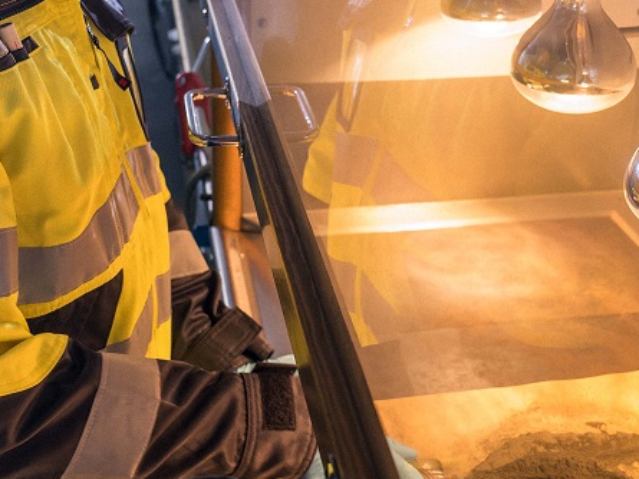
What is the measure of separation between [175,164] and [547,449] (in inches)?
120

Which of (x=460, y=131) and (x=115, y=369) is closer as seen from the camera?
(x=115, y=369)

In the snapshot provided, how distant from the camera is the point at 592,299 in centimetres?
132

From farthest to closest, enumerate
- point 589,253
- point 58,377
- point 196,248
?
point 196,248
point 589,253
point 58,377

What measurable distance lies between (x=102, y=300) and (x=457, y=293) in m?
0.43

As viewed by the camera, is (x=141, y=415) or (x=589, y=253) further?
(x=589, y=253)

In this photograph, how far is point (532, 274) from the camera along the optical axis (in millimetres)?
1352

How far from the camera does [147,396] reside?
1048 mm

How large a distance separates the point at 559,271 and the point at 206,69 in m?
1.23

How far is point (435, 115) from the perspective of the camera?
1.45 metres

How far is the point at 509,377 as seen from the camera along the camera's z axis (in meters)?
1.24

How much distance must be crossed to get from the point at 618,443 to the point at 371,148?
1.64 feet

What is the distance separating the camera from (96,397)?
103 centimetres

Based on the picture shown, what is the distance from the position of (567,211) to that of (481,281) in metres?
0.17

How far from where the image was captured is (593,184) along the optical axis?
1417mm

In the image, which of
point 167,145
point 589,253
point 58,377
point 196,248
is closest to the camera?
point 58,377

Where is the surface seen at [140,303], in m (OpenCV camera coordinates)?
(-0.21, 0.07, 1.30)

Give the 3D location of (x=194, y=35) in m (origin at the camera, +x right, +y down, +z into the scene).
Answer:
(-0.34, -0.55, 2.92)

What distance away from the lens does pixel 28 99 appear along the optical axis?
1051mm

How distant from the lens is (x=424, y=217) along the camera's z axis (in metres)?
1.48

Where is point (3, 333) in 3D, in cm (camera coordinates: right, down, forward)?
(-28, 8, 99)

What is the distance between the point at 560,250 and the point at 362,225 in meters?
0.25
